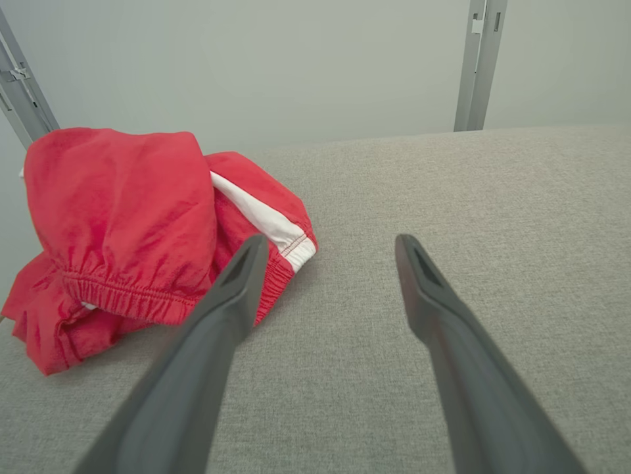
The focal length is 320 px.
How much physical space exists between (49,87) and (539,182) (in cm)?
98.5

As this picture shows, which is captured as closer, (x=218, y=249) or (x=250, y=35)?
(x=218, y=249)

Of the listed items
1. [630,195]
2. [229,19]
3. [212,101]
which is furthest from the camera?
[212,101]

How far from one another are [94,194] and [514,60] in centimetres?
83.3

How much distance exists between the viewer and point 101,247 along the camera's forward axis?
19.0 centimetres

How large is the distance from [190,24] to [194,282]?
2.239 feet

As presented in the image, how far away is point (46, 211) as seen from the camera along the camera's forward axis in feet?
0.637

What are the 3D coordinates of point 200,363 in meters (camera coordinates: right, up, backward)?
(-0.023, -0.026, -0.066)

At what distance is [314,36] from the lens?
0.660 m

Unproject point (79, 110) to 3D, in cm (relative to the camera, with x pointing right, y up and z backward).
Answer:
(-57.0, 30.5, -75.6)

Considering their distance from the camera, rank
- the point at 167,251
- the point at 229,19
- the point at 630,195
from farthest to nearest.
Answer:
1. the point at 229,19
2. the point at 630,195
3. the point at 167,251

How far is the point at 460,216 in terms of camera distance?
289 mm

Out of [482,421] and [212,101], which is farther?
[212,101]

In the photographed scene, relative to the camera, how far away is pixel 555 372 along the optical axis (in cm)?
18.3

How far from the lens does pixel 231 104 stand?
746mm

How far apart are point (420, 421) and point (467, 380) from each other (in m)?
0.138

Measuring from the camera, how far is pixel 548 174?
33.1 centimetres

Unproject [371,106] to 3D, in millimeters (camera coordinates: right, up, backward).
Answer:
(133, 307, -743)

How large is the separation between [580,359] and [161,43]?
846mm

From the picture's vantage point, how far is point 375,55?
0.679m

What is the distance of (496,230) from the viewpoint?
27.0 centimetres

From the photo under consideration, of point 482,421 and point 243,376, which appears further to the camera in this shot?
point 243,376

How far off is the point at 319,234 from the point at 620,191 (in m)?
0.295
